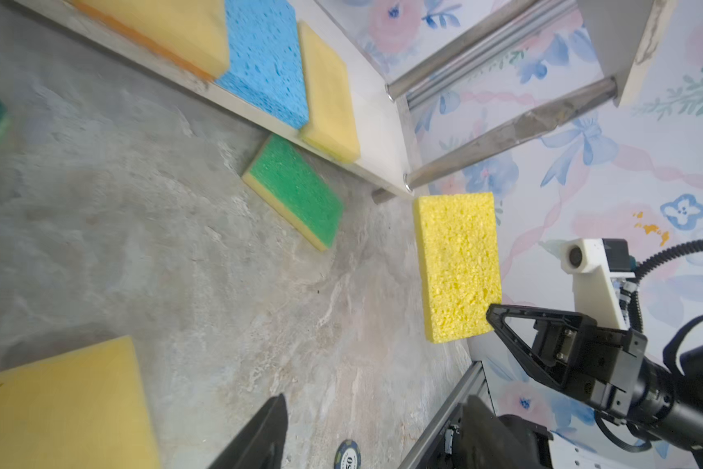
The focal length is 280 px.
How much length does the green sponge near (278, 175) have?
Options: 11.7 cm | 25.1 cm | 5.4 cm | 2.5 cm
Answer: 11.7 cm
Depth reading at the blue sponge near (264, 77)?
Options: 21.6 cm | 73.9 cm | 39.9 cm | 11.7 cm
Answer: 21.6 cm
